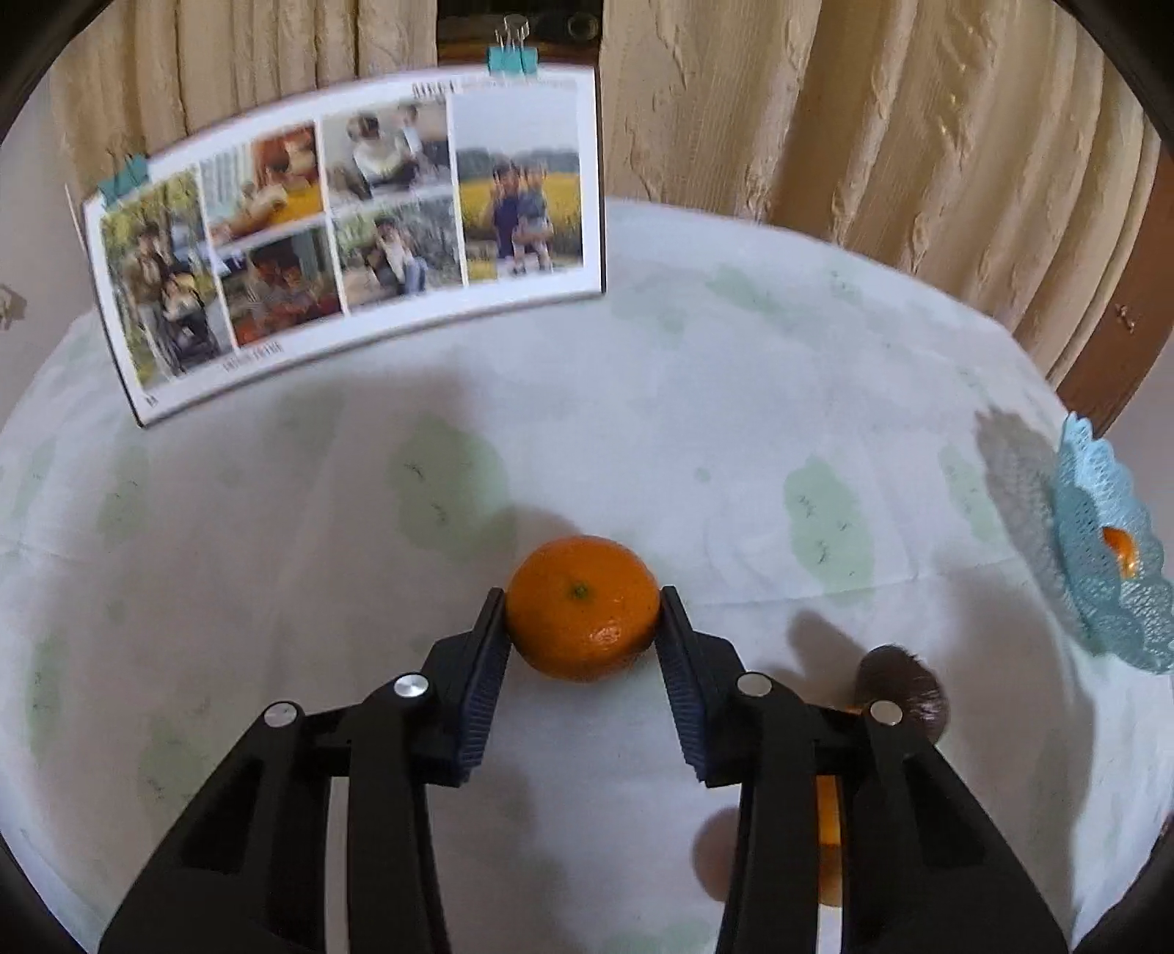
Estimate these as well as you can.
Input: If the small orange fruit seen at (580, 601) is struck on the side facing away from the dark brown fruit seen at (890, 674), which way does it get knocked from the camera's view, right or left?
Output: right
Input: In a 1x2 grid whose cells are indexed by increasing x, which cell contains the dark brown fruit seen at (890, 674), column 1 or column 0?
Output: column 1
